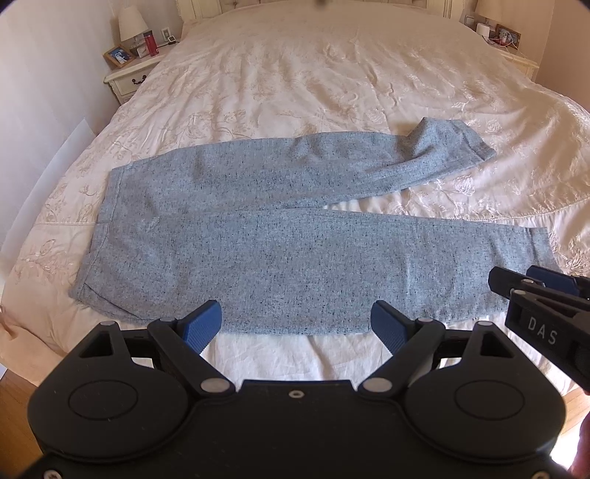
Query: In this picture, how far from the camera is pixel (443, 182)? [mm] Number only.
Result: 466
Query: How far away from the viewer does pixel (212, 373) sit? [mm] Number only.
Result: 64
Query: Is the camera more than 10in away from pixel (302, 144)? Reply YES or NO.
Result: YES
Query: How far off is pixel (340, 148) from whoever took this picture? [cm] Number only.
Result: 52.3
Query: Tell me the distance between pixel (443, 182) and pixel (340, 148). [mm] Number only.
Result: 215
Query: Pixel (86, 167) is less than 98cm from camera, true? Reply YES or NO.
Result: YES
